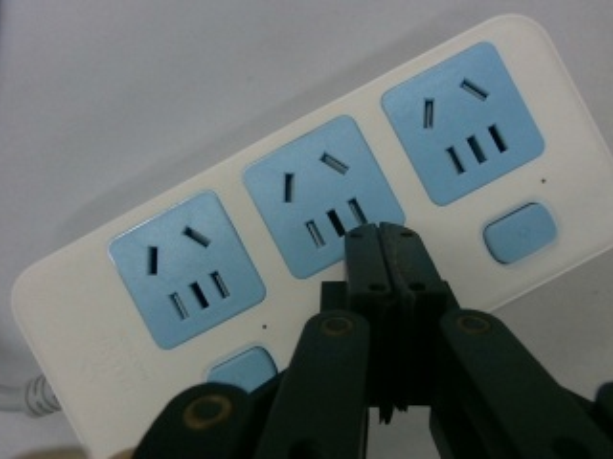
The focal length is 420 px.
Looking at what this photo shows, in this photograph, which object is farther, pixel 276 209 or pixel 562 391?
pixel 276 209

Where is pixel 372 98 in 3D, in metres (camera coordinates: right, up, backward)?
(0.018, 0.036, -0.112)

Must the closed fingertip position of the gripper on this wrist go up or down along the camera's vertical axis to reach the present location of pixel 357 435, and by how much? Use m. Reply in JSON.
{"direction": "down", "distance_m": 0.017}

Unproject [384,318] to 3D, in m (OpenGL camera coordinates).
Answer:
(0.014, -0.016, -0.075)

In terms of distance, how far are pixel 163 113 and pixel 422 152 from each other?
91 mm

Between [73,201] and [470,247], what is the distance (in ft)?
0.434

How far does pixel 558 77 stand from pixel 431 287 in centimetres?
7.7

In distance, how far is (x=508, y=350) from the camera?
62 millimetres

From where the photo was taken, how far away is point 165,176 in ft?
0.486

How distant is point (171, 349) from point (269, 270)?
1.37 inches

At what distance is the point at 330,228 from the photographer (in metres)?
0.112

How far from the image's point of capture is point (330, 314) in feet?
0.243

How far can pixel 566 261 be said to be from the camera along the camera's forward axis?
10.6 centimetres

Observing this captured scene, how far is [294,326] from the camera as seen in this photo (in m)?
0.114

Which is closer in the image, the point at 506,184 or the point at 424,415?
the point at 506,184

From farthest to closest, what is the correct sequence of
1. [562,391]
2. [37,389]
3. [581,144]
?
[37,389]
[581,144]
[562,391]

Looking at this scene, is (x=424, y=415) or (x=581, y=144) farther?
(x=424, y=415)

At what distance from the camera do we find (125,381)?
119 mm

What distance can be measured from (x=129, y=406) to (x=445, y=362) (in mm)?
93

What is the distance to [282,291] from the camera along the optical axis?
114 mm

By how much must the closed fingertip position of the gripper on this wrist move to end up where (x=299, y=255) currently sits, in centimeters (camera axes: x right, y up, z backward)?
(-2.2, 0.1, -0.1)

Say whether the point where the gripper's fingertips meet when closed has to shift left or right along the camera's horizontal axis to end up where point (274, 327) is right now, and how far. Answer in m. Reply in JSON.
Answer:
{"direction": "left", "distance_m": 0.029}

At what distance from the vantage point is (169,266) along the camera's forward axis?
0.117m

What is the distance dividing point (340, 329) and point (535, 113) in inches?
3.26

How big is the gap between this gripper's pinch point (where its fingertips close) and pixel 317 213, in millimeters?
21

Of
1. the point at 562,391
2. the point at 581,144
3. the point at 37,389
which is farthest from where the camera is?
the point at 37,389

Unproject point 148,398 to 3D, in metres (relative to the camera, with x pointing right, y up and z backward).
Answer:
(-0.043, -0.047, -0.119)
